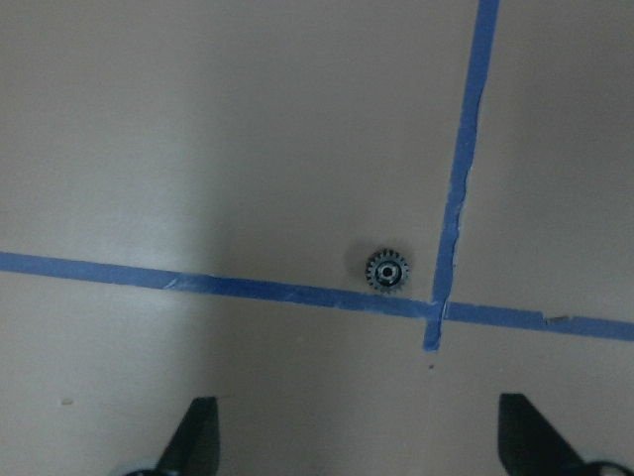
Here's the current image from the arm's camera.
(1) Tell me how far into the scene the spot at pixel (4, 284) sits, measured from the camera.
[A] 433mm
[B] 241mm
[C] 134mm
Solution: [B]
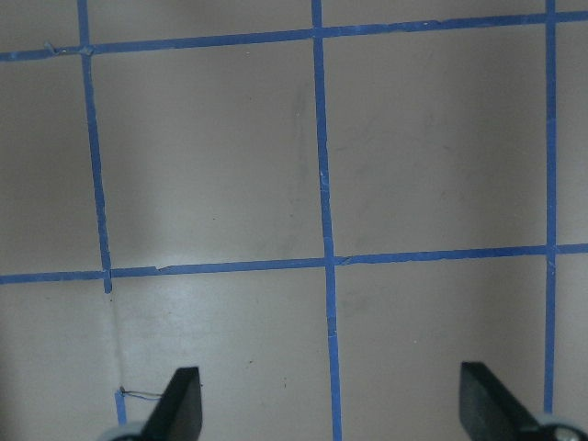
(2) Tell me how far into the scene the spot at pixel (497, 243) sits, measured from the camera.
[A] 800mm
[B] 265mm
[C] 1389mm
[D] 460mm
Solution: [D]
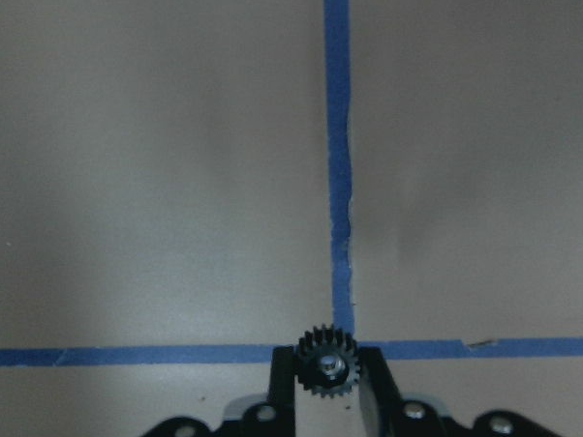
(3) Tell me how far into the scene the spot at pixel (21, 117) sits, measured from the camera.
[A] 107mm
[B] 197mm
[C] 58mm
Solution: [B]
